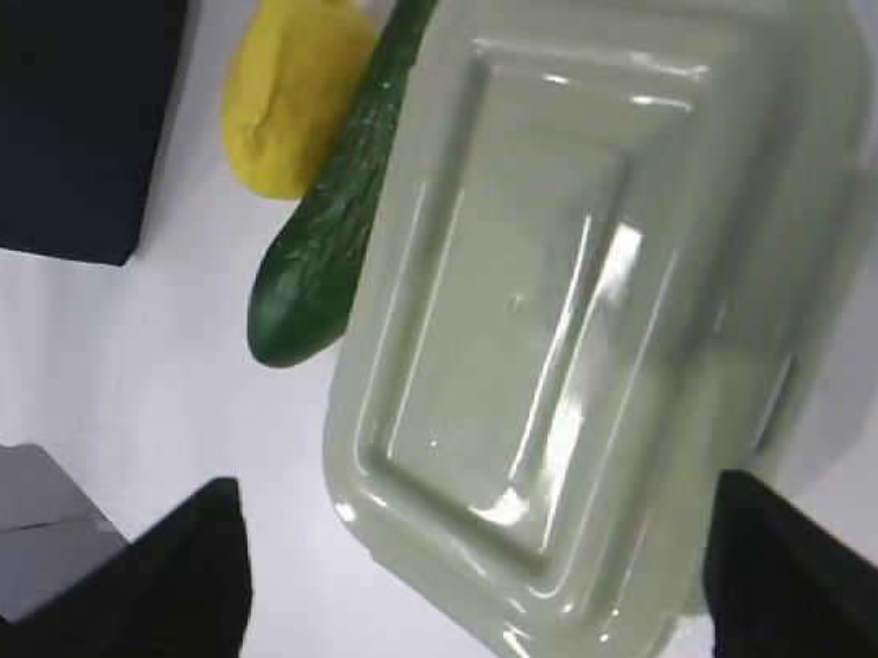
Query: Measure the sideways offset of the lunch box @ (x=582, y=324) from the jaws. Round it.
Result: 2 centimetres to the right
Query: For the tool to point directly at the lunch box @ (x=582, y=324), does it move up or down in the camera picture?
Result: up
